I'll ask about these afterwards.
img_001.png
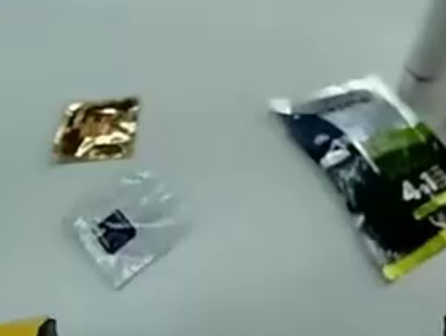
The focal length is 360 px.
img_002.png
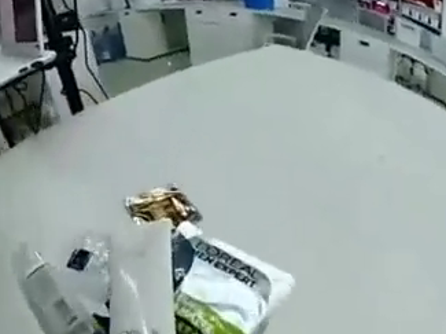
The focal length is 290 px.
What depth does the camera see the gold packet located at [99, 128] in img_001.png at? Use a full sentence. The estimated depth of the gold packet located at [99, 128] in img_001.png from the camera is 26.3 cm.
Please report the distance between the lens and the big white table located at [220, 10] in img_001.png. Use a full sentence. The distance between the lens and the big white table located at [220, 10] in img_001.png is 38.1 cm.
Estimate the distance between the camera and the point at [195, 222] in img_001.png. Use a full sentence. Along the camera's viewing axis, the point at [195, 222] in img_001.png is 21.6 cm out.
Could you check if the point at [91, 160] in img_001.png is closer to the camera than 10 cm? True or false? false
